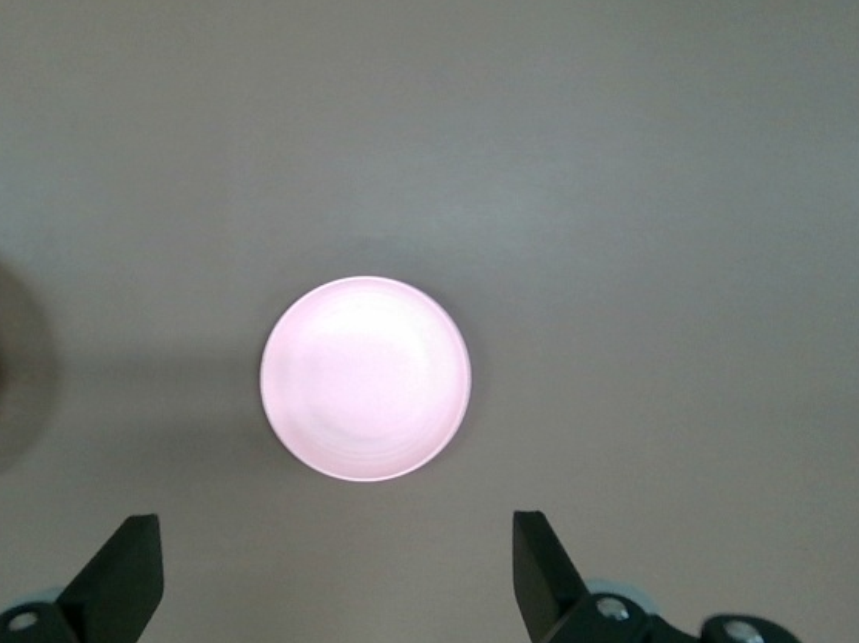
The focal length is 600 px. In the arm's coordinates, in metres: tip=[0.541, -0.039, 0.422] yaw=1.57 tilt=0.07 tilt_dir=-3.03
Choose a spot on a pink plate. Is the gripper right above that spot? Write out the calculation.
Pink plate: pixel (364, 369)
Going straight down, the gripper lands at: (365, 346)
Error right in the image ≈ -0.001 m
Error up in the image ≈ -0.022 m
Image right, in the arm's axes = (cos(yaw), sin(yaw)) = (cos(1.57), sin(1.57)) = (0.001, 1.000)
Image up, in the arm's axes = (-sin(yaw), cos(yaw)) = (-1.000, 0.001)
Move = error right × image right + error up × image up = -0.001 × (0.001, 1.000) + (-0.022) × (-1.000, 0.001) = (0.022, -0.001) m
Goal = tip + move = (0.541, -0.039) + (0.022, -0.001) = (0.563, -0.040) m
Length of the move = √(0.022² + (-0.001)²) = 0.022 m
Lined up (within 0.02 m)? 0.022 ≥ 0.02, so no
